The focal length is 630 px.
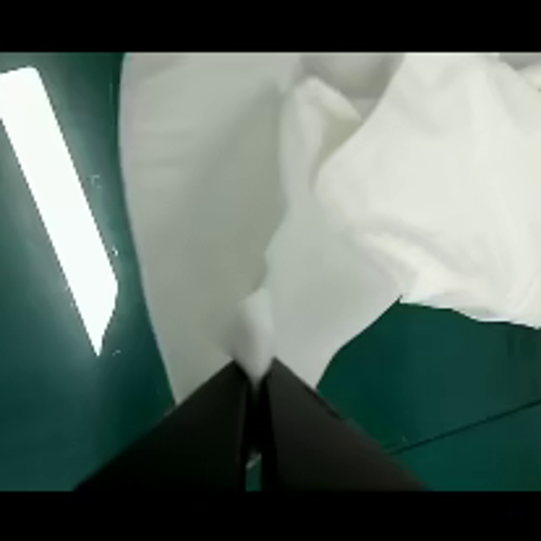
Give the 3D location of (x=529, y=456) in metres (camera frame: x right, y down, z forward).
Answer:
(0.225, 0.161, 0.547)

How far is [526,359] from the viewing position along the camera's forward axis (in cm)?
52.0

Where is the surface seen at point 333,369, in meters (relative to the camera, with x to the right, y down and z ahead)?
(0.048, 0.077, 0.484)

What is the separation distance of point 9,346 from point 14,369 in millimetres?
17

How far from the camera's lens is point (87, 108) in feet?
1.323

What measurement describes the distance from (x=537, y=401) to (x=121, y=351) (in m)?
0.348

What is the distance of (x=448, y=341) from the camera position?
49.8 cm

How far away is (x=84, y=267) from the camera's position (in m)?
0.419

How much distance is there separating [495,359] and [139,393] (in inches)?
11.22

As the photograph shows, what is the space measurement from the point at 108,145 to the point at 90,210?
44 millimetres

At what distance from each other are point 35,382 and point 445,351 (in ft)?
1.018

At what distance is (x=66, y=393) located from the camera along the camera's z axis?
1.426 ft

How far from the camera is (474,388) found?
1.698 ft

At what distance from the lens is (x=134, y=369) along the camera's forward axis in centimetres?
44.0

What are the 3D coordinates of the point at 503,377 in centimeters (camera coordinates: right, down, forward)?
(19.2, 8.9, 52.1)

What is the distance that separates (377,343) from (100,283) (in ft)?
0.697

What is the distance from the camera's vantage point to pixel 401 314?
481mm

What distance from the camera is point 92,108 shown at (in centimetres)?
40.4
